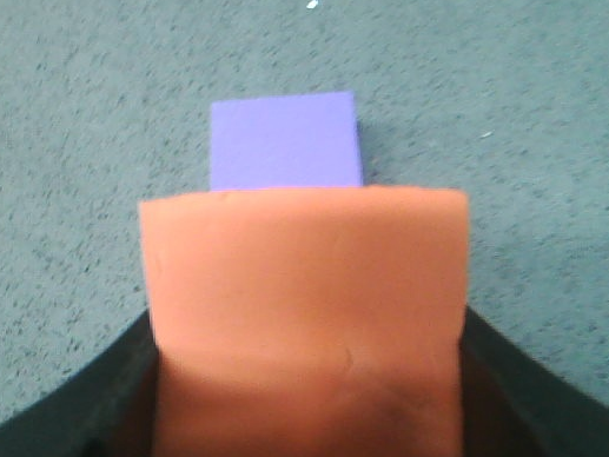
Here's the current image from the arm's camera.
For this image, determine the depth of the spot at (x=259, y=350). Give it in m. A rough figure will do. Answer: 0.10 meters
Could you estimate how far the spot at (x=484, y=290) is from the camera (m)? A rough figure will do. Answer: 0.26 meters
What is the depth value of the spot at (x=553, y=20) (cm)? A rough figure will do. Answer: 32 centimeters
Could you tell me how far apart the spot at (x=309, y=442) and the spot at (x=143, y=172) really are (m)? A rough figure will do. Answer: 0.24 meters
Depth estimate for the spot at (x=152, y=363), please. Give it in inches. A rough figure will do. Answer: 4 inches
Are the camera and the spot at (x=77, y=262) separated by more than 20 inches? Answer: No
